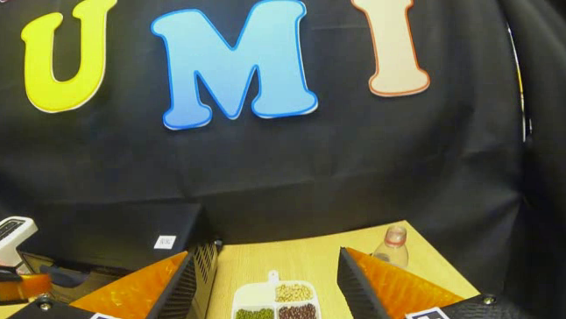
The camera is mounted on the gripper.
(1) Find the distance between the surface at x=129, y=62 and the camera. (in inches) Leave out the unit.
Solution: 19.7
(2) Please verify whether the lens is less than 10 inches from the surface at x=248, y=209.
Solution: No.
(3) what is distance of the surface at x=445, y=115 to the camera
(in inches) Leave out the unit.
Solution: 23.1
